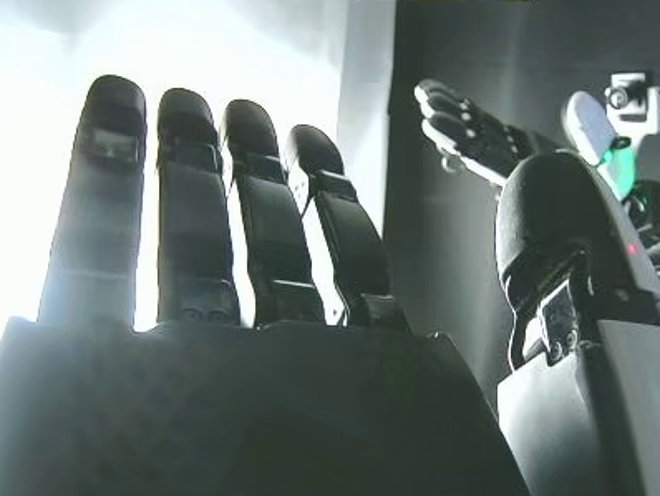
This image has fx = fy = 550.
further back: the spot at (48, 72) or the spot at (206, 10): the spot at (206, 10)
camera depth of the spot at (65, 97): 54.9 cm
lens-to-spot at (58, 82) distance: 54.2 cm
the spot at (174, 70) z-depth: 63.7 cm
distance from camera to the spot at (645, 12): 81.5 cm
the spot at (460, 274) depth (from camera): 97.2 cm
